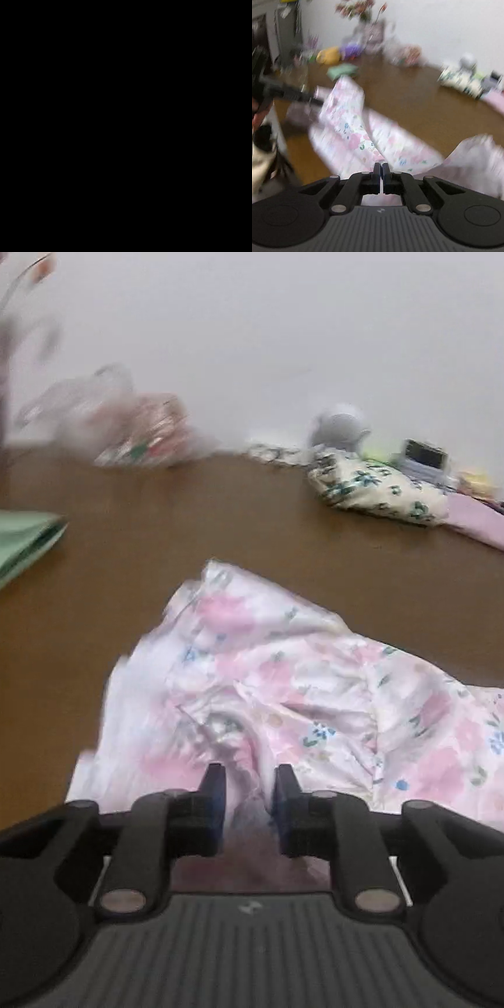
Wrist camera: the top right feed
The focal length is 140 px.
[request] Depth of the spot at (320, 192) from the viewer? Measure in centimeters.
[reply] Along the camera's viewing axis, the spot at (320, 192) is 6.6 centimeters out.
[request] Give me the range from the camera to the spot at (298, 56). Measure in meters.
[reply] In this image, the depth of the spot at (298, 56) is roughly 2.287 meters.
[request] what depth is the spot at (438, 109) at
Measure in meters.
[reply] The spot at (438, 109) has a depth from the camera of 0.394 meters.
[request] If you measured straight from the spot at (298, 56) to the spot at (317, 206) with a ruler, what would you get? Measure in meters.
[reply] Taking depth into account, the spot at (298, 56) and the spot at (317, 206) are 3.054 meters apart.
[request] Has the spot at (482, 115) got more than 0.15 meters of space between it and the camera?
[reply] yes
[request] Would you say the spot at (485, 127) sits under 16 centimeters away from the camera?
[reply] no
